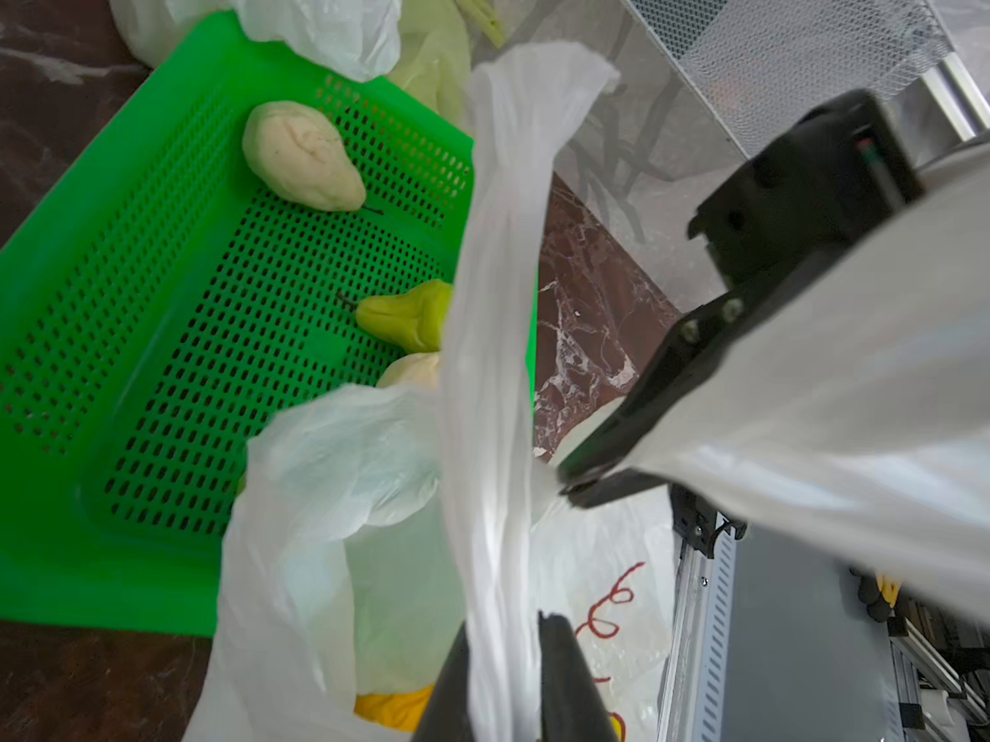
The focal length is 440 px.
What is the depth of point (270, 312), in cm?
32.7
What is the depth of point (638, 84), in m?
0.619
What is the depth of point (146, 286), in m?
0.267
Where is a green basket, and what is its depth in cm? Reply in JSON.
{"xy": [62, 407], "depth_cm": 21.7}
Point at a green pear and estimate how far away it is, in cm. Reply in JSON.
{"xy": [412, 316], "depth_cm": 34.3}
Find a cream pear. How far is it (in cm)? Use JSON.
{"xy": [302, 155], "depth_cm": 33.0}
